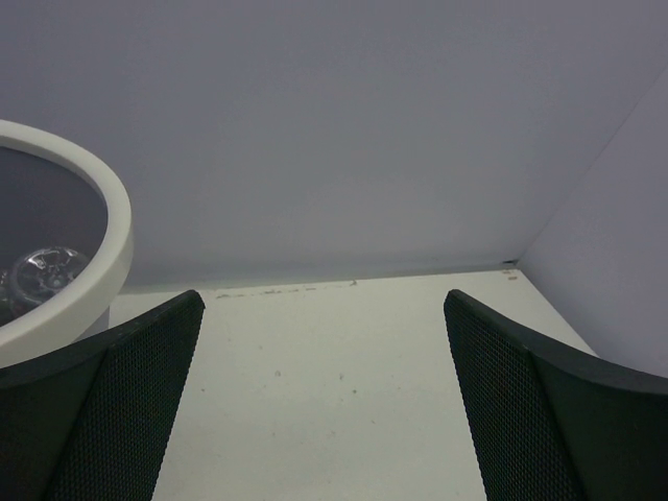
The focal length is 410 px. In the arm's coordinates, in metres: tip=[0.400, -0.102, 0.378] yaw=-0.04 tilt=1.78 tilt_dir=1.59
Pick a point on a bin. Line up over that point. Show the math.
Bin: pixel (120, 235)
Going straight down, the gripper lands: below the image
Offset right in the image: about -0.117 m
Offset up in the image: about 0.115 m
Image right, in the arm's axes = (cos(yaw), sin(yaw)) = (cos(-0.04), sin(-0.04)) = (0.999, -0.040)
Image up, in the arm's axes = (-sin(yaw), cos(yaw)) = (0.040, 0.999)
Move = offset right * image right + offset up * image up = -0.117 * (0.999, -0.040) + 0.115 * (0.040, 0.999) = (-0.112, 0.120) m
Target = tip + move = (0.400, -0.102) + (-0.112, 0.120) = (0.288, 0.018) m
Distance to move = sqrt((-0.112)^2 + 0.120^2) = 0.164 m
Already lined up (within 0.02 m)? 0.164 >= 0.02, so no
